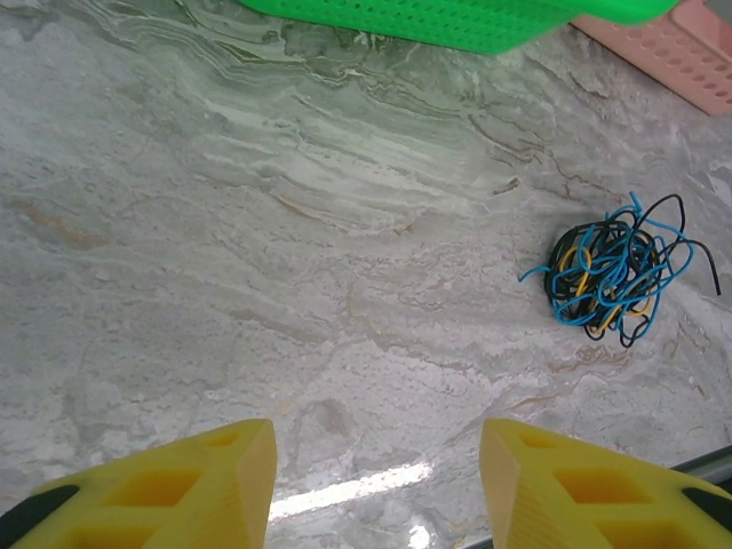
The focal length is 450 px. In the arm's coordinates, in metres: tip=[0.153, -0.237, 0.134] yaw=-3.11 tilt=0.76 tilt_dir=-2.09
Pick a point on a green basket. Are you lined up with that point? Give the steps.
Green basket: pixel (474, 25)
Spot straight below the gripper: (257, 398)
Gap right in the picture ~ 0.097 m
Gap up in the picture ~ 0.193 m
Picture right, in the arm's axes = (cos(yaw), sin(yaw)) = (cos(-3.11), sin(-3.11)) = (-1.000, -0.032)
Picture up, in the arm's axes = (-sin(yaw), cos(yaw)) = (0.032, -1.000)
Move = gap right * picture right + gap up * picture up = 0.097 * (-1.000, -0.032) + 0.193 * (0.032, -1.000) = (-0.091, -0.196) m
Goal = tip + move = (0.153, -0.237) + (-0.091, -0.196) = (0.062, -0.433) m
Distance to move = sqrt((-0.091)**2 + (-0.196)**2) = 0.216 m
Lined up (within 0.02 m)? 0.216 >= 0.02, so no
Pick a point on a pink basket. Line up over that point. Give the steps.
Pink basket: pixel (682, 48)
Spot straight below the gripper: (257, 398)
Gap right in the picture ~ 0.280 m
Gap up in the picture ~ 0.236 m
Picture right, in the arm's axes = (cos(yaw), sin(yaw)) = (cos(-3.11), sin(-3.11)) = (-1.000, -0.032)
Picture up, in the arm's axes = (-sin(yaw), cos(yaw)) = (0.032, -1.000)
Move = gap right * picture right + gap up * picture up = 0.280 * (-1.000, -0.032) + 0.236 * (0.032, -1.000) = (-0.272, -0.245) m
Goal = tip + move = (0.153, -0.237) + (-0.272, -0.245) = (-0.119, -0.482) m
Distance to move = sqrt((-0.272)**2 + (-0.245)**2) = 0.366 m
Already lined up (within 0.02 m)? 0.366 >= 0.02, so no
